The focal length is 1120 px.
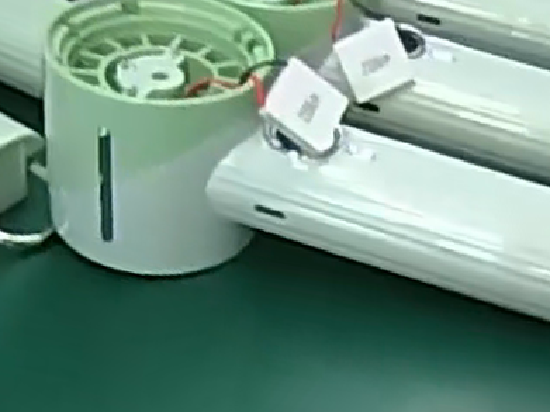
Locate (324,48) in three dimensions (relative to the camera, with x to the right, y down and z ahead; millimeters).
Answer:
(16, -50, 359)

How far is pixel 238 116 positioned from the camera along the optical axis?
317mm

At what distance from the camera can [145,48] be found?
0.349 meters

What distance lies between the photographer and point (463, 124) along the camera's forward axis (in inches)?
14.09

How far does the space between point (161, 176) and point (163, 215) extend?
14 millimetres

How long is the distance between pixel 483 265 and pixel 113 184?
4.14 inches

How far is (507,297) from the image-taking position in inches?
11.99

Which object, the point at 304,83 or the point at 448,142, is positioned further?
the point at 448,142

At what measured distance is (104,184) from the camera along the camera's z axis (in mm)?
321

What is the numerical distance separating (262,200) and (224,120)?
24mm

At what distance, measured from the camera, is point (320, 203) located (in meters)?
0.313

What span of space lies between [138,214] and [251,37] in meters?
0.064

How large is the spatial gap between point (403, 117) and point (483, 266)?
0.077m

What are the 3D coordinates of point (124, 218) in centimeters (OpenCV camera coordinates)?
(-4.2, 0.4, 32.8)

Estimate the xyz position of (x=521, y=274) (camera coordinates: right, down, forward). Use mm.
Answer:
(67, 18, 300)

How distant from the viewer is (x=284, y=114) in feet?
1.028

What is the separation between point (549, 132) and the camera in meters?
0.352

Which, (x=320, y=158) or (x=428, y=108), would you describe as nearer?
(x=320, y=158)

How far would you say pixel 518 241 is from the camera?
30.3cm

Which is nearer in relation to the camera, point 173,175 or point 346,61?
point 173,175
